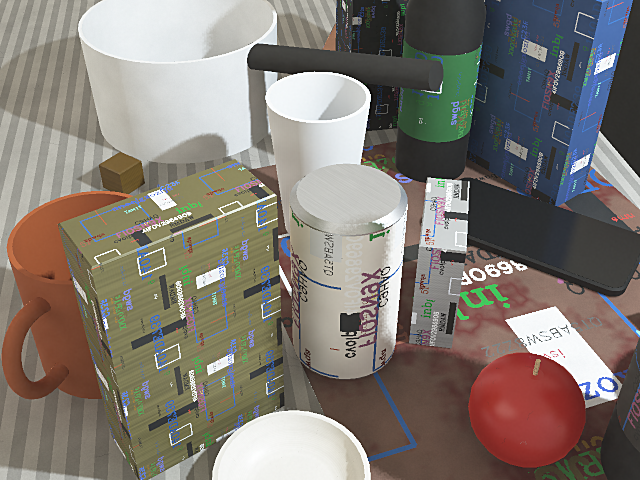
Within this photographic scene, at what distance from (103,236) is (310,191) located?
5.07 inches

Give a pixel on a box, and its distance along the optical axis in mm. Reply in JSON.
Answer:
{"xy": [181, 312], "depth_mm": 388}

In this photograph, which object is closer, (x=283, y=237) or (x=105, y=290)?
(x=105, y=290)

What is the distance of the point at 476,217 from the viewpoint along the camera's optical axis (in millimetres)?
615

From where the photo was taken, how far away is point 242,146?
701 mm

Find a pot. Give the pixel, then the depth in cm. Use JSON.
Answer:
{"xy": [207, 89], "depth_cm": 64.8}

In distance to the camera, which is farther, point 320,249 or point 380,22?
point 380,22

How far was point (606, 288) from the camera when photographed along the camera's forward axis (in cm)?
55.5

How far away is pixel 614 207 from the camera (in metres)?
0.640

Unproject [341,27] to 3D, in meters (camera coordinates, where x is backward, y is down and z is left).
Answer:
(-0.706, -0.187, -0.019)

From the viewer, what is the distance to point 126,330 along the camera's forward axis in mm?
373

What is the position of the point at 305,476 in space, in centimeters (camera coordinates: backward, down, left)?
(-43.9, 13.0, 0.8)

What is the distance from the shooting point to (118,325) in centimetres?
36.8

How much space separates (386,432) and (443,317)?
8.3cm

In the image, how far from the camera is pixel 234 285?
0.400 metres

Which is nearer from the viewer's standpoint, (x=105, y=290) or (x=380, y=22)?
(x=105, y=290)

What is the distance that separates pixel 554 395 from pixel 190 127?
0.381 meters

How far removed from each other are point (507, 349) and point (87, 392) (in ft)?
0.869

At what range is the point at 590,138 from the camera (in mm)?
617
